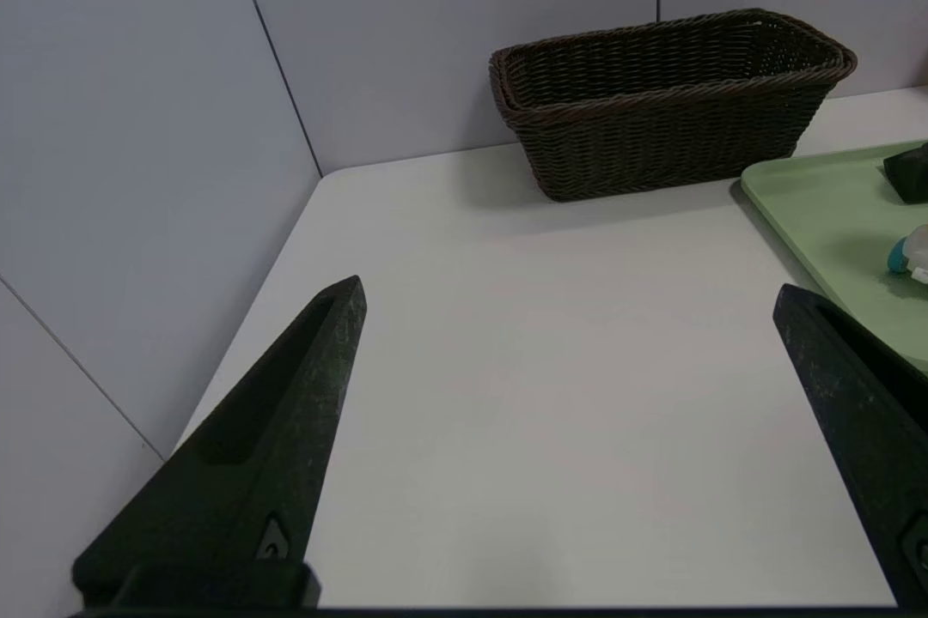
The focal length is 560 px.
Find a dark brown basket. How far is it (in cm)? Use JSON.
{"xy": [650, 106], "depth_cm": 43.0}
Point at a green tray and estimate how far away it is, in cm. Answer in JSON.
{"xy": [833, 209], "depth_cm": 44.8}
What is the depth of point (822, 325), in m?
0.105
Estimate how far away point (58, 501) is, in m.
0.277
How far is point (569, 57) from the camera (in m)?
0.576
